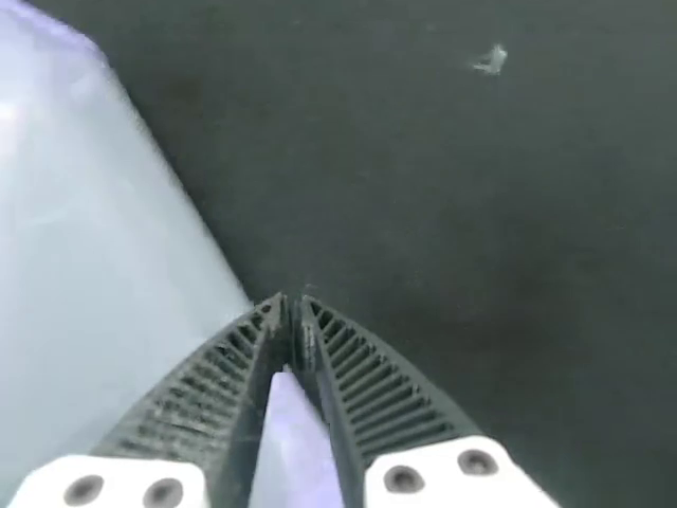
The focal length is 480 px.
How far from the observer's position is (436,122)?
23.6 cm

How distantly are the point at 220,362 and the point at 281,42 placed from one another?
0.20 meters

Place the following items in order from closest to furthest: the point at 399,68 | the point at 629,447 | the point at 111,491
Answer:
the point at 111,491 < the point at 629,447 < the point at 399,68

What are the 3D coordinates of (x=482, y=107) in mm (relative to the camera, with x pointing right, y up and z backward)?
(76, 70, -242)

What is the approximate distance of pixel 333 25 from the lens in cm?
25.7

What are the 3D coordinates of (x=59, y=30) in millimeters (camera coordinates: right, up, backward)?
(-138, 110, -243)

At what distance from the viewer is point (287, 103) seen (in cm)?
23.4

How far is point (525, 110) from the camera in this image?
243mm

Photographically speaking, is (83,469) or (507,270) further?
(507,270)

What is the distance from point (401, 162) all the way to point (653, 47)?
0.17m

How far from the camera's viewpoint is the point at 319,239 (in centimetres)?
20.6

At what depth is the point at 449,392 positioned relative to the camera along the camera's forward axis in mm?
185

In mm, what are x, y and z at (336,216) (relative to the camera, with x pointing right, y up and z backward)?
(2, 14, -211)

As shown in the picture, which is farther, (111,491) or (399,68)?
(399,68)

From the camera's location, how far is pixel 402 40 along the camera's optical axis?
0.842 feet

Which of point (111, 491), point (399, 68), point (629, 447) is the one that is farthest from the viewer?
point (399, 68)

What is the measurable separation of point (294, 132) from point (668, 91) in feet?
0.66

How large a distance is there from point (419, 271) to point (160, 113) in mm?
141

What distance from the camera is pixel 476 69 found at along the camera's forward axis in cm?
25.2

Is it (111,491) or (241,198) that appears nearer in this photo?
(111,491)

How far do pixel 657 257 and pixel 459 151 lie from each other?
0.324 feet

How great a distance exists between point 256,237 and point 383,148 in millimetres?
74

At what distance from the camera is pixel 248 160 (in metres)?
0.22
